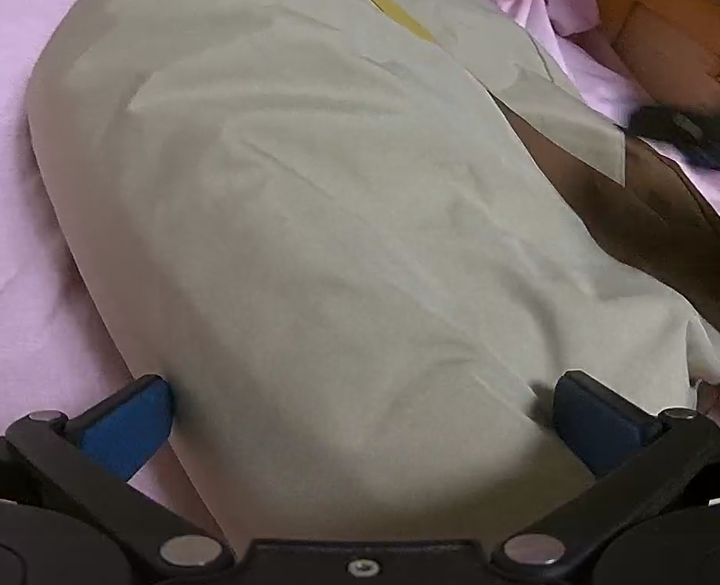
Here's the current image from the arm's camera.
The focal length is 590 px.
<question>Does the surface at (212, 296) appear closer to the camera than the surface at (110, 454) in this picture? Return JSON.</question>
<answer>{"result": false}</answer>
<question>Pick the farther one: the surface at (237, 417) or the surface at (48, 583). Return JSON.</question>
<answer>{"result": "surface at (237, 417)"}</answer>
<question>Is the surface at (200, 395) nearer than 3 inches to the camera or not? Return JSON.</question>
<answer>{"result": false}</answer>
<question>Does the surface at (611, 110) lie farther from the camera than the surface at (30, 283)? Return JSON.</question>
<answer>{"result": true}</answer>
